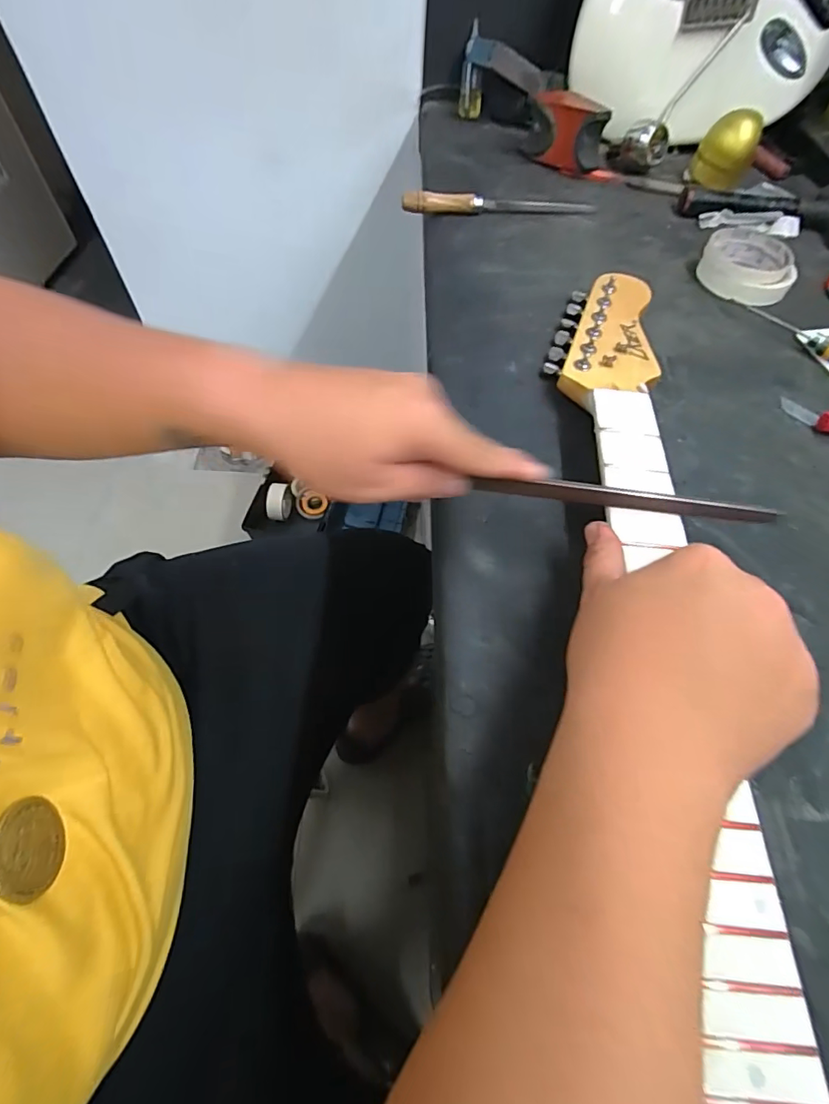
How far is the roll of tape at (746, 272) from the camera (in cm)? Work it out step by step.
Opposite edges: (694, 273), (798, 273)
Physical span: about 11.0 cm
Apparent span = 798 - 694 = 104 px
Focal length: about 480 px
Depth = focal length * physical span / apparent span = 480 * 11.0 / 104 = 50.8 cm
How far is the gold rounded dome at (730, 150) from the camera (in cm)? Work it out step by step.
Opposite edges: (748, 108), (707, 189)
Physical span: about 11.4 cm
Apparent span = sqrt((748 - 707)^2 + (189 - 108)^2) = 91 px
Depth = focal length * physical span / apparent span = 480 * 11.4 / 91 = 60.1 cm
